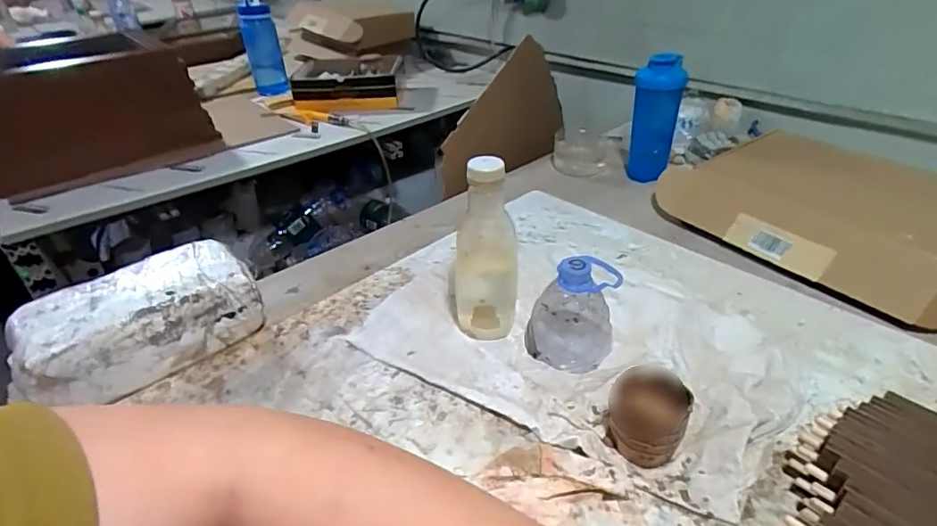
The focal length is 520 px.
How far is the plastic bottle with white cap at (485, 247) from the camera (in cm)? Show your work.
Edges: (485, 155), (485, 340)
Physical size ≈ 21.4 cm
Apparent size = 340 − 155 = 185 px
Depth = focal length × physical size ÷ apparent size = 520 × 21.4 ÷ 185 = 60.2 cm
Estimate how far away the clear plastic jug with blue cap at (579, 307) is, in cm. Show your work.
Edges: (589, 256), (560, 370)
Physical size ≈ 13.5 cm
Apparent size = √((589 − 560)² + (370 − 256)²) = 118 px
Depth = focal length × physical size ÷ apparent size = 520 × 13.5 ÷ 118 = 59.5 cm
